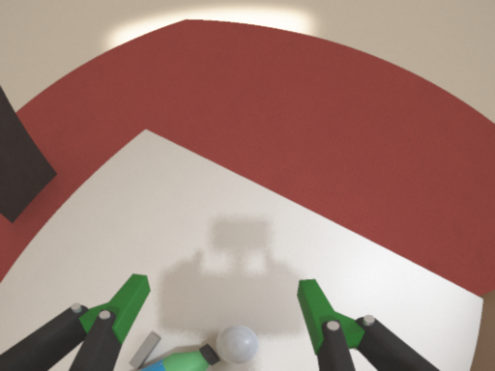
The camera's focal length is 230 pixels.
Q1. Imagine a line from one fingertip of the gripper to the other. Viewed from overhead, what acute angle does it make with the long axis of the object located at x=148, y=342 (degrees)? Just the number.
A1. 61

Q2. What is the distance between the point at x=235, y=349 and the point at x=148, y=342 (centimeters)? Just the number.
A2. 14

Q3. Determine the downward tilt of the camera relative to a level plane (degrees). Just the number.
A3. 53

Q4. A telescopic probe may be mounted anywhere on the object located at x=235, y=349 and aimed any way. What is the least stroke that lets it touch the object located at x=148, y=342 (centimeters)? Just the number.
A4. 9

